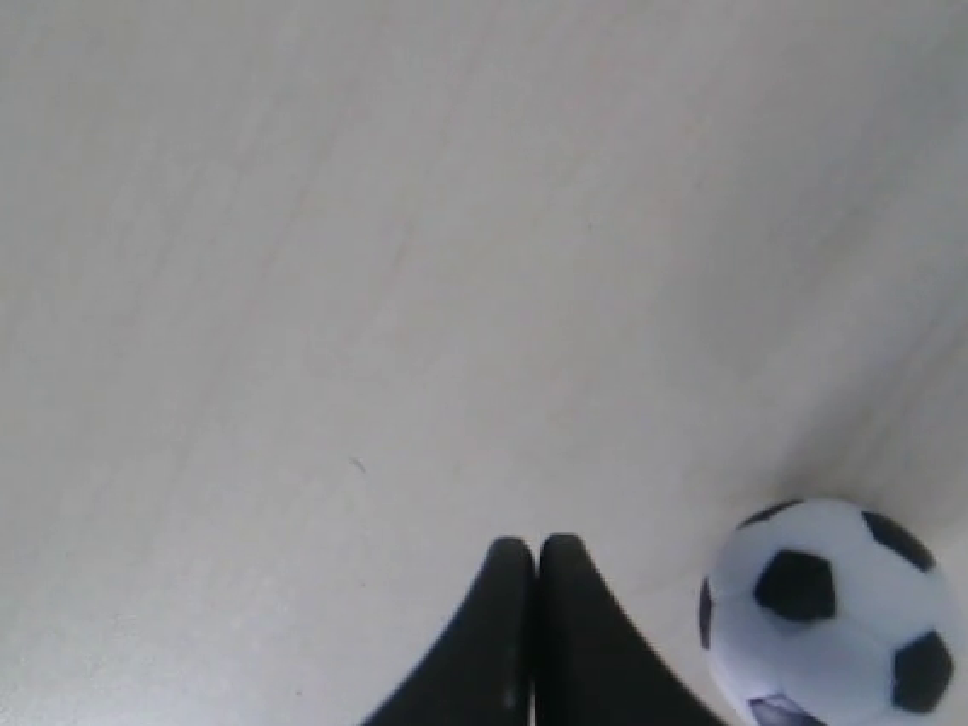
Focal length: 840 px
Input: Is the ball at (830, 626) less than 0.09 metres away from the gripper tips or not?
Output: yep
